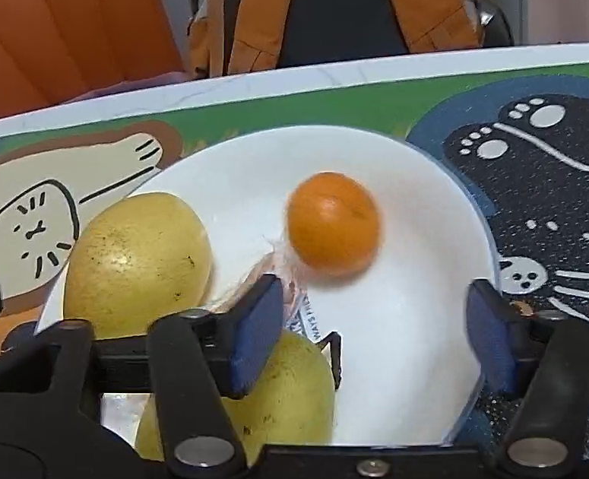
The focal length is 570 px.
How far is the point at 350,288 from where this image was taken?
24.8 centimetres

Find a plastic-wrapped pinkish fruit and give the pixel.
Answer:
[292, 281]

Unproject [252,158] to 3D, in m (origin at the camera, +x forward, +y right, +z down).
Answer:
(0.287, -0.021, -0.041)

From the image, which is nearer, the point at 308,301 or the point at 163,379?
the point at 163,379

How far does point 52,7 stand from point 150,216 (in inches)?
36.47

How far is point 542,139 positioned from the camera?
0.897ft

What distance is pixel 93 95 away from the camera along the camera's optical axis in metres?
1.054

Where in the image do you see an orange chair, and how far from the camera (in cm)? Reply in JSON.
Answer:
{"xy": [53, 1], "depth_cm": 95.2}

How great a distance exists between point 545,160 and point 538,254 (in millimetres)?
59

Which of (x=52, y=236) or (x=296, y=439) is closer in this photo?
(x=296, y=439)

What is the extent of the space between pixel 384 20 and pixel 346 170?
1.122ft

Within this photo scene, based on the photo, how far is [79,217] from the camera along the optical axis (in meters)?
0.373

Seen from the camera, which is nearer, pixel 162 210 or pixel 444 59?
pixel 162 210

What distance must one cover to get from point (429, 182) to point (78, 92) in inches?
39.45

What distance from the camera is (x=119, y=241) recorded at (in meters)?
0.234

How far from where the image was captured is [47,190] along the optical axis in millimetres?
413

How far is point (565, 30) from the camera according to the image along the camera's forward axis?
1.345 metres

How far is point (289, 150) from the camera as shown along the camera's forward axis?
27.9 centimetres

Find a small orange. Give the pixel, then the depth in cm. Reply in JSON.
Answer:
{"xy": [334, 225], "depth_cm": 23.5}

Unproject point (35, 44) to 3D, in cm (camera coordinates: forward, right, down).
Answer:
(99.0, -52.4, -36.0)

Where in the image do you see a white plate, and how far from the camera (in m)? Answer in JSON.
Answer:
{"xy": [418, 335], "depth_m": 0.216}

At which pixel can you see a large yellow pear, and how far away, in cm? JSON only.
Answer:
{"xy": [137, 252], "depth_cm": 23.3}
